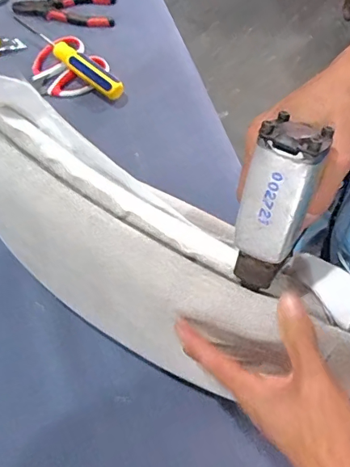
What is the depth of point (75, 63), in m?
0.659
